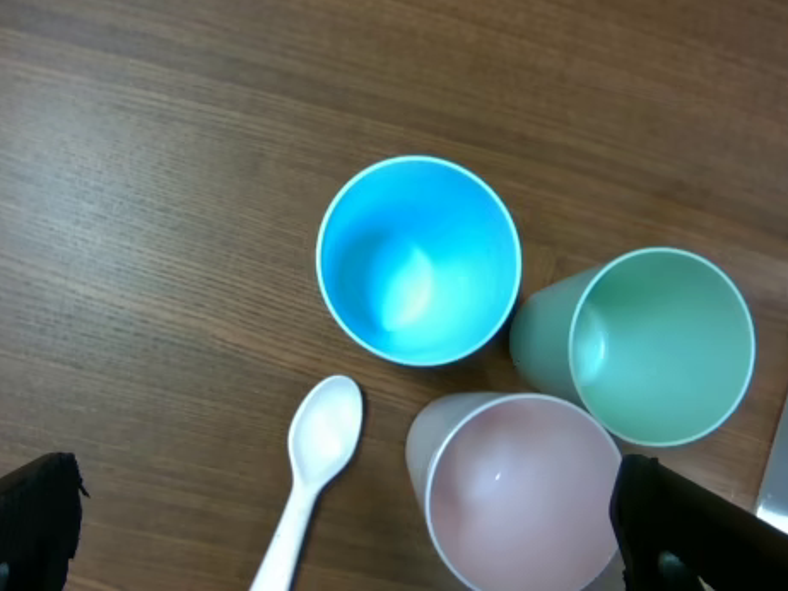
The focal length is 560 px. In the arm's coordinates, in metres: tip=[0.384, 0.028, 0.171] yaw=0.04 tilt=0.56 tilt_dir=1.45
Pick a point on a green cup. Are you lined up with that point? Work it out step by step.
Green cup: at (635, 333)
Spot straight below the gripper: (310, 389)
Error right in the picture ≈ 0.159 m
Error up in the picture ≈ 0.029 m
Picture right, in the arm's axes = (cos(yaw), sin(yaw)) = (cos(0.04), sin(0.04)) = (0.999, 0.040)
Picture up, in the arm's axes = (-sin(yaw), cos(yaw)) = (-0.040, 0.999)
Move = error right · picture right + error up · picture up = 0.159 · (0.999, 0.040) + 0.029 · (-0.040, 0.999) = (0.158, 0.035) m
Target = tip + move = (0.384, 0.028) + (0.158, 0.035) = (0.542, 0.063) m
Length of the move = √(0.158² + 0.035²) = 0.162 m
Lined up (within 0.02 m)? 0.162 ≥ 0.02, so no
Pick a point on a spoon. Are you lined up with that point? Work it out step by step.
Spoon: at (323, 434)
Spot straight below the gripper: (310, 389)
Error right in the picture ≈ 0.007 m
Error up in the picture ≈ -0.021 m
Picture right, in the arm's axes = (cos(yaw), sin(yaw)) = (cos(0.04), sin(0.04)) = (0.999, 0.040)
Picture up, in the arm's axes = (-sin(yaw), cos(yaw)) = (-0.040, 0.999)
Move = error right · picture right + error up · picture up = 0.007 · (0.999, 0.040) + (-0.021) · (-0.040, 0.999) = (0.008, -0.021) m
Target = tip + move = (0.384, 0.028) + (0.008, -0.021) = (0.392, 0.007) m
Length of the move = √(0.008² + (-0.021)²) = 0.022 m
Lined up (within 0.02 m)? 0.022 ≥ 0.02, so no
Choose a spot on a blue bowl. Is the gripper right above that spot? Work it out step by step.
Blue bowl: at (419, 241)
Spot straight below the gripper: (310, 389)
Error right in the picture ≈ 0.054 m
Error up in the picture ≈ 0.074 m
Picture right, in the arm's axes = (cos(yaw), sin(yaw)) = (cos(0.04), sin(0.04)) = (0.999, 0.040)
Picture up, in the arm's axes = (-sin(yaw), cos(yaw)) = (-0.040, 0.999)
Move = error right · picture right + error up · picture up = 0.054 · (0.999, 0.040) + 0.074 · (-0.040, 0.999) = (0.051, 0.076) m
Target = tip + move = (0.384, 0.028) + (0.051, 0.076) = (0.435, 0.104) m
Length of the move = √(0.051² + 0.076²) = 0.092 m
Lined up (within 0.02 m)? 0.092 ≥ 0.02, so no
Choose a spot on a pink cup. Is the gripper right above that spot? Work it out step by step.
Pink cup: at (513, 456)
Spot straight below the gripper: (310, 389)
Error right in the picture ≈ 0.093 m
Error up in the picture ≈ -0.029 m
Picture right, in the arm's axes = (cos(yaw), sin(yaw)) = (cos(0.04), sin(0.04)) = (0.999, 0.040)
Picture up, in the arm's axes = (-sin(yaw), cos(yaw)) = (-0.040, 0.999)
Move = error right · picture right + error up · picture up = 0.093 · (0.999, 0.040) + (-0.029) · (-0.040, 0.999) = (0.094, -0.025) m
Target = tip + move = (0.384, 0.028) + (0.094, -0.025) = (0.478, 0.003) m
Length of the move = √(0.094² + (-0.025)²) = 0.097 m
Lined up (within 0.02 m)? 0.097 ≥ 0.02, so no
